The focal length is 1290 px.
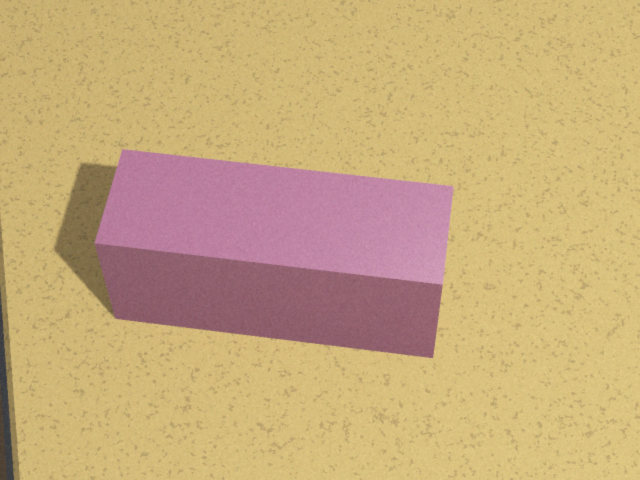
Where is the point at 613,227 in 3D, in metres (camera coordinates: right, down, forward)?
(0.093, -0.004, 0.410)

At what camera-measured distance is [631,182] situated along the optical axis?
0.420 metres

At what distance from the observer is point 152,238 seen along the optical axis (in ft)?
1.178

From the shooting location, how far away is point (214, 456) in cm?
36.7

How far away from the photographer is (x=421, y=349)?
38.0 centimetres

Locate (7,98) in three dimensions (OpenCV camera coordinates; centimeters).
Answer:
(-10.7, -4.9, 44.2)

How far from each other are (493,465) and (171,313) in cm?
10.4

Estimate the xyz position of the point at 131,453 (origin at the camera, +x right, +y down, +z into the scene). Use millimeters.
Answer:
(-54, 61, 367)

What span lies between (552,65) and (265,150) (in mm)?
106

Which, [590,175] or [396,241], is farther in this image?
[590,175]

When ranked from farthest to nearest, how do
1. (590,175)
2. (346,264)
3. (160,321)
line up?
1. (590,175)
2. (160,321)
3. (346,264)

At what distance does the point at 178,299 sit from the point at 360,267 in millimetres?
59

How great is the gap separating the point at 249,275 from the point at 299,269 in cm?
1.6

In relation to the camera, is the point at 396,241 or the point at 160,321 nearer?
the point at 396,241

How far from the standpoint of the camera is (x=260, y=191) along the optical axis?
1.207 ft

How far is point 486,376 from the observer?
14.97 inches

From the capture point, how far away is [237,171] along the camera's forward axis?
0.372 m

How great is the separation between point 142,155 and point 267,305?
57mm

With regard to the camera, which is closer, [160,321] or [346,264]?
[346,264]

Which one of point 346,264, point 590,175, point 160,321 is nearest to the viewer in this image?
point 346,264

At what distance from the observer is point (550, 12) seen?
463mm

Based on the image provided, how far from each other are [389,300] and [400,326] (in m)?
0.014

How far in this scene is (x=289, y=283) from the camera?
0.361 m
